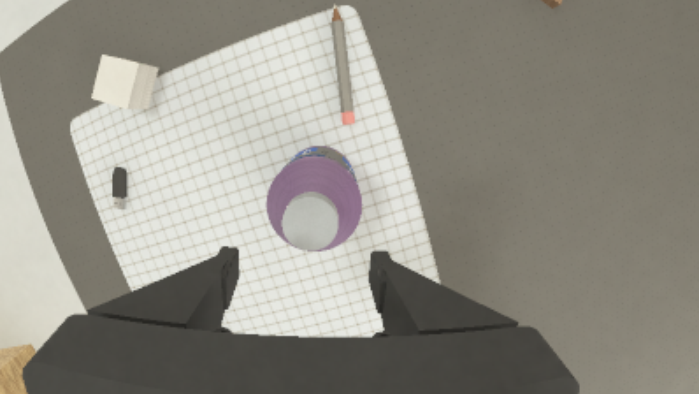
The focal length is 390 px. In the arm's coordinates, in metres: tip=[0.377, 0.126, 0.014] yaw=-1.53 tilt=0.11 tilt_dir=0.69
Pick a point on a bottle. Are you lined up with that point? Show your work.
Bottle: at (313, 210)
Spot straight below the gripper: (313, 220)
Gap right in the picture ≈ -0.001 m
Gap up in the picture ≈ 0.006 m
Picture right, in the arm's axes = (cos(yaw), sin(yaw)) = (cos(-1.53), sin(-1.53)) = (0.041, -0.999)
Picture up, in the arm's axes = (-sin(yaw), cos(yaw)) = (0.999, 0.041)
Move = gap right × picture right + gap up × picture up = -0.001 × (0.041, -0.999) + 0.006 × (0.999, 0.041) = (0.006, 0.001) m
New position = tip + move = (0.377, 0.126) + (0.006, 0.001) = (0.383, 0.127) m
Length of the move = √(0.006² + 0.001²) = 0.006 m
Lined up (within 0.02 m)? 0.006 < 0.02, so yes
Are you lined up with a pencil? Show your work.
Pencil: at (343, 69)
Spot straight below the gripper: (313, 220)
Gap right in the picture ≈ 0.015 m
Gap up in the picture ≈ 0.092 m
Picture right, in the arm's axes = (cos(yaw), sin(yaw)) = (cos(-1.53), sin(-1.53)) = (0.041, -0.999)
Picture up, in the arm's axes = (-sin(yaw), cos(yaw)) = (0.999, 0.041)
Move = gap right × picture right + gap up × picture up = 0.015 × (0.041, -0.999) + 0.092 × (0.999, 0.041) = (0.093, -0.011) m
New position = tip + move = (0.377, 0.126) + (0.093, -0.011) = (0.470, 0.115) m
Length of the move = √(0.093² + (-0.011)²) = 0.094 m
Lined up (within 0.02 m)? 0.094 ≥ 0.02, so no
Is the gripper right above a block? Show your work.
Block: at (123, 83)
Spot straight below the gripper: (313, 220)
Gap right in the picture ≈ -0.165 m
Gap up in the picture ≈ 0.081 m
Picture right, in the arm's axes = (cos(yaw), sin(yaw)) = (cos(-1.53), sin(-1.53)) = (0.041, -0.999)
Picture up, in the arm's axes = (-sin(yaw), cos(yaw)) = (0.999, 0.041)
Move = gap right × picture right + gap up × picture up = -0.165 × (0.041, -0.999) + 0.081 × (0.999, 0.041) = (0.074, 0.168) m
New position = tip + move = (0.377, 0.126) + (0.074, 0.168) = (0.451, 0.294) m
Length of the move = √(0.074² + 0.168²) = 0.184 m
Lined up (within 0.02 m)? 0.184 ≥ 0.02, so no
